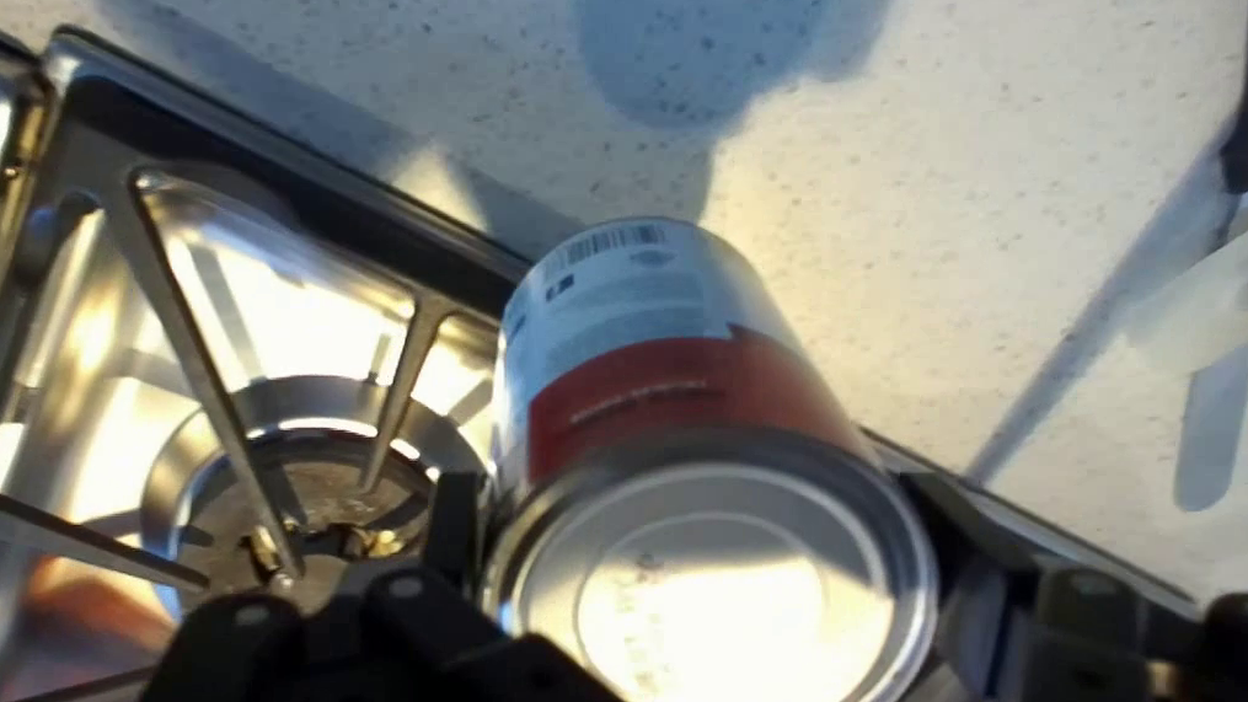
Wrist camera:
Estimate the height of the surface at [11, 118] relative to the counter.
About 2.4 centimeters.
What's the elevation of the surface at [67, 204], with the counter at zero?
About 3.4 centimeters.
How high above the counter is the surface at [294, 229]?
About 3.9 centimeters.
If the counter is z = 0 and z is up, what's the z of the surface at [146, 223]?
About 3.9 centimeters.
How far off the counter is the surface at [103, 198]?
About 3.8 centimeters.
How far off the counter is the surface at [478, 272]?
About 3.1 centimeters.
